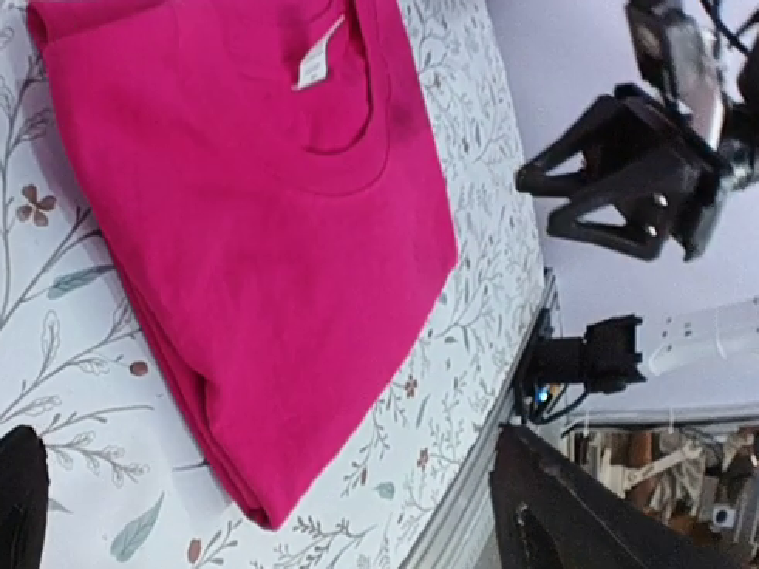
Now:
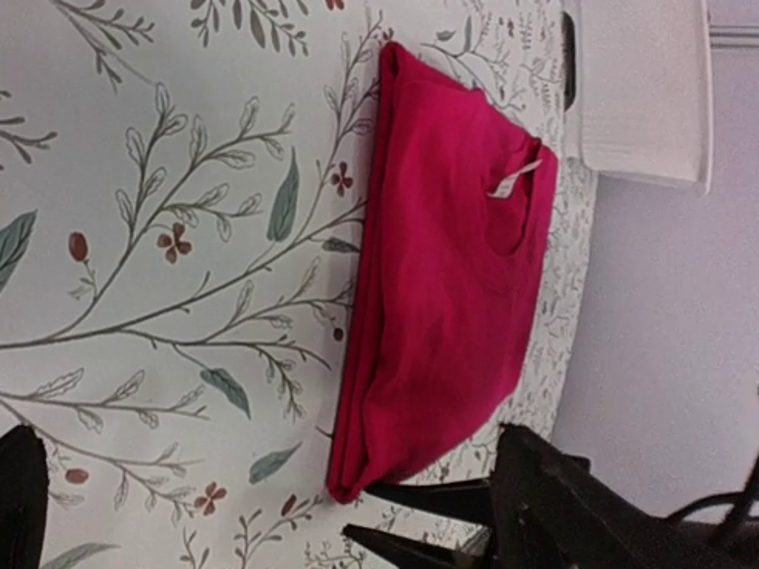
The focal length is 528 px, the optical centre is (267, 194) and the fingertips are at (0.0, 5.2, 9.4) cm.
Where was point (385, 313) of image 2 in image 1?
[168, 334]
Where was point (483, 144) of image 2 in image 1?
[226, 50]
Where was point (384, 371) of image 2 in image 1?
[212, 394]
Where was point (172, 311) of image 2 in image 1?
out of view
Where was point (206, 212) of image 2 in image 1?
out of view
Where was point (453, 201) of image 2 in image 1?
[212, 142]
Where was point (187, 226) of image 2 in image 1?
out of view
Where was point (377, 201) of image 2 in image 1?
[98, 204]
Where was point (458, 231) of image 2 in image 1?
[241, 172]
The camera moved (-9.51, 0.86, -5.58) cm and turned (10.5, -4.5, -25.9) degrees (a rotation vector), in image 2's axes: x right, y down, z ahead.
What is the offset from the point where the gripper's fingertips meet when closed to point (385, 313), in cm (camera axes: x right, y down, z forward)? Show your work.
Same point in image 1: (168, 334)
Lens distortion: small
Corrected for the turn = (168, 334) rotated by (-10.5, 4.5, 25.9) degrees = (129, 385)
Parallax in x = 129 - 385 = -256 px
Pixels from centre = 129 - 267 = -138 px
Depth = (focal length * move right - pixels from centre * move ahead) / parallax = (528 * (-9.51) - (-138) * (-5.58)) / (-256) = (-5021.28 - 770.04) / (-256) = -5791.32 / (-256) = 22.6 cm
Right of the camera ~ 5.2 cm
Down from the camera ~ 5.3 cm
Offset = (right, down, depth) - fingertips = (5.2, 5.3, 22.6) - (0.0, 5.2, 9.4) = (5.2, 0.1, 13.2) cm
Between the fingers? no
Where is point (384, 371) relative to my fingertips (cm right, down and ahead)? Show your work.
Same point in image 1: (212, 394)
Lens distortion: small
Corrected for the turn = (212, 394) rotated by (-10.5, 4.5, 25.9) degrees = (139, 468)
Parallax in x = 139 - 384 = -245 px
Pixels from centre = 139 - 267 = -128 px
Depth = (focal length * move right - pixels from centre * move ahead) / parallax = (528 * (-9.51) - (-128) * (-5.58)) / (-245) = (-5021.28 - 714.24) / (-245) = -5735.52 / (-245) = 23.4 cm
Right of the camera ~ 5.5 cm
Down from the camera ~ 8.3 cm
Offset = (right, down, depth) - fingertips = (5.5, 8.3, 23.4) - (0.0, 5.2, 9.4) = (5.5, 3.1, 14.0) cm
Between the fingers? no
